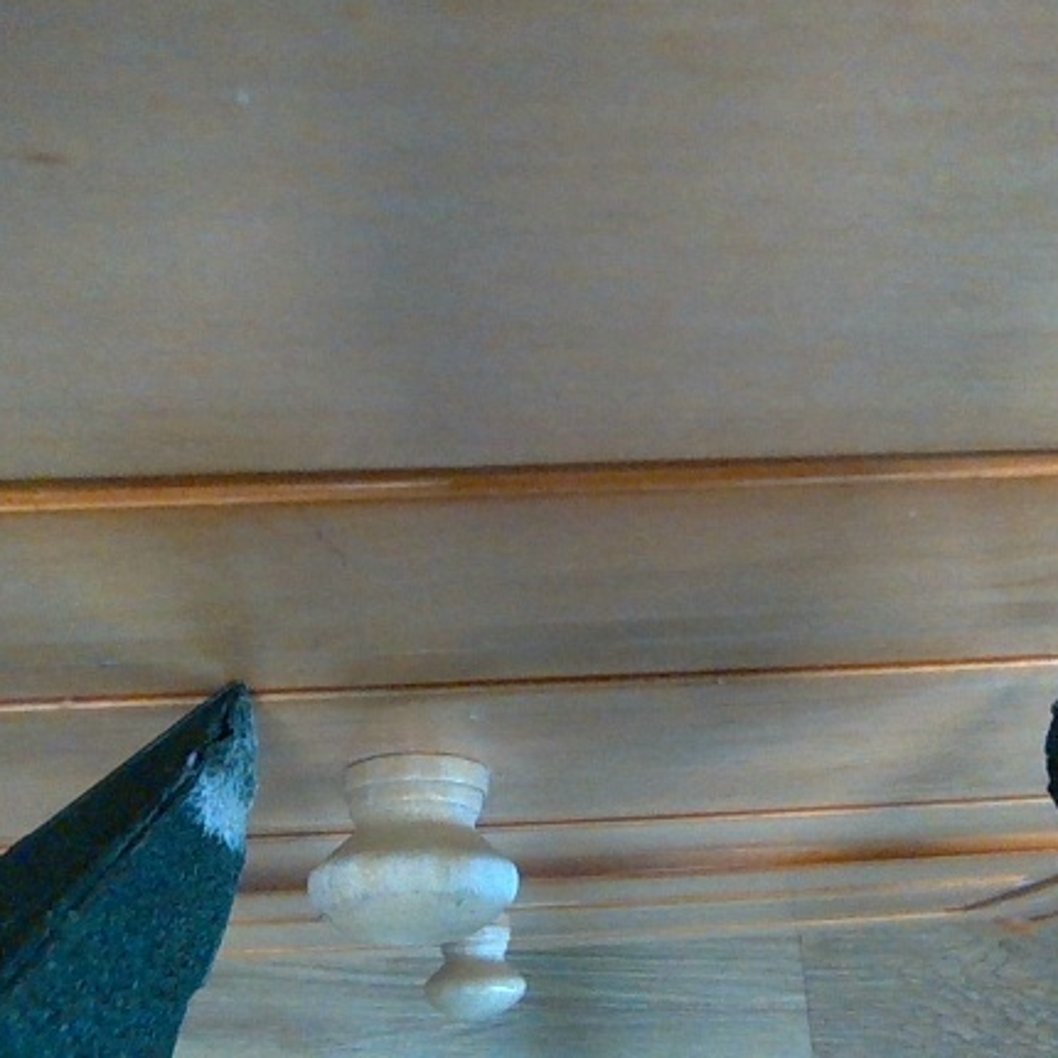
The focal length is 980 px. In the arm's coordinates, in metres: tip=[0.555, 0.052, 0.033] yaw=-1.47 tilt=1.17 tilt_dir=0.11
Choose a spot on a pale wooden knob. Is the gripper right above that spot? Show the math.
Pale wooden knob: at (412, 874)
Where the gripper would land: (626, 699)
Error right in the picture ≈ -0.024 m
Error up in the picture ≈ -0.011 m
Picture right, in the arm's axes = (cos(yaw), sin(yaw)) = (cos(-1.47), sin(-1.47)) = (0.101, -0.995)
Picture up, in the arm's axes = (-sin(yaw), cos(yaw)) = (0.995, 0.101)
Move = error right · picture right + error up · picture up = -0.024 · (0.101, -0.995) + (-0.011) · (0.995, 0.101) = (-0.013, 0.023) m
Goal = tip + move = (0.555, 0.052) + (-0.013, 0.023) = (0.542, 0.075) m
Distance to move = √((-0.013)² + 0.023²) = 0.026 m
Lined up (within 0.02 m)? 0.026 ≥ 0.02, so no
